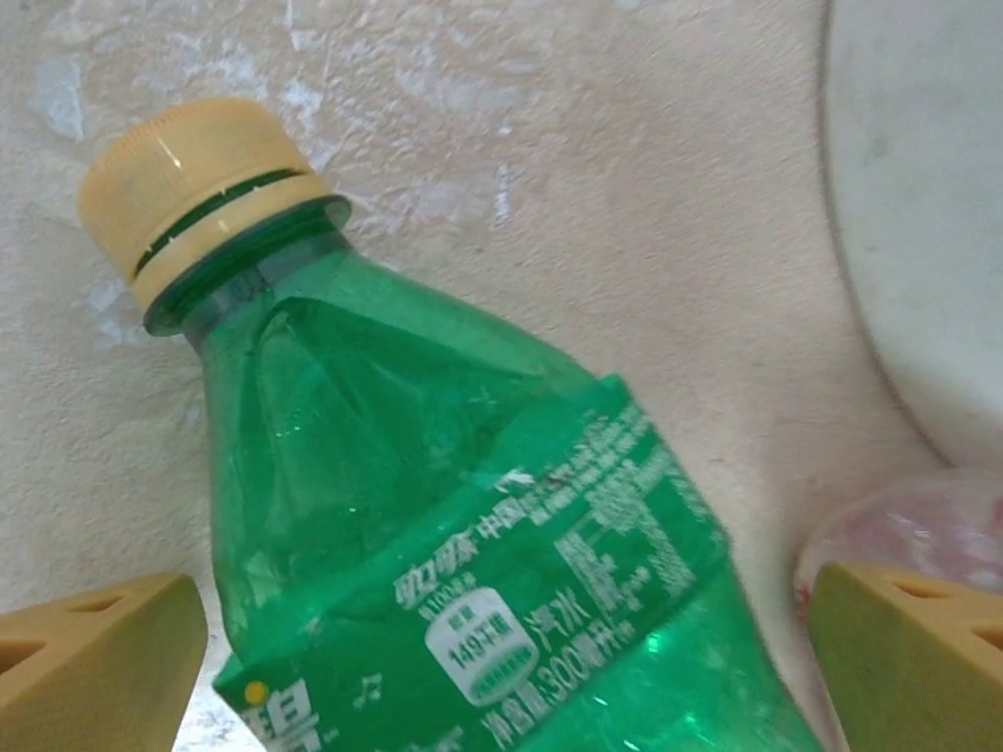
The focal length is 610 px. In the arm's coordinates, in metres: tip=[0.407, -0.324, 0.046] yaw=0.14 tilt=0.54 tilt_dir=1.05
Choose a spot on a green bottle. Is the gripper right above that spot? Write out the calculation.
Green bottle: pixel (470, 533)
Going straight down, the gripper lands at: (500, 594)
Offset right in the picture: about -0.009 m
Offset up in the picture: about 0.014 m
Picture right, in the arm's axes = (cos(yaw), sin(yaw)) = (cos(0.14), sin(0.14)) = (0.990, 0.140)
Picture up, in the arm's axes = (-sin(yaw), cos(yaw)) = (-0.140, 0.990)
Move = offset right * picture right + offset up * picture up = -0.009 * (0.990, 0.140) + 0.014 * (-0.140, 0.990) = (-0.011, 0.013) m
New position = tip + move = (0.407, -0.324) + (-0.011, 0.013) = (0.396, -0.311) m
Distance to move = sqrt((-0.011)^2 + 0.013^2) = 0.017 m
Lined up (within 0.02 m)? 0.017 < 0.02, so yes
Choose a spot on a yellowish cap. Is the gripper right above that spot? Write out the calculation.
Yellowish cap: pixel (204, 188)
Going straight down, the gripper lands at: (500, 594)
Offset right in the picture: about -0.040 m
Offset up in the picture: about 0.057 m
Picture right, in the arm's axes = (cos(yaw), sin(yaw)) = (cos(0.14), sin(0.14)) = (0.990, 0.140)
Picture up, in the arm's axes = (-sin(yaw), cos(yaw)) = (-0.140, 0.990)
Move = offset right * picture right + offset up * picture up = -0.040 * (0.990, 0.140) + 0.057 * (-0.140, 0.990) = (-0.048, 0.051) m
New position = tip + move = (0.407, -0.324) + (-0.048, 0.051) = (0.359, -0.273) m
Distance to move = sqrt((-0.048)^2 + 0.051^2) = 0.070 m
Lined up (within 0.02 m)? 0.070 >= 0.02, so no
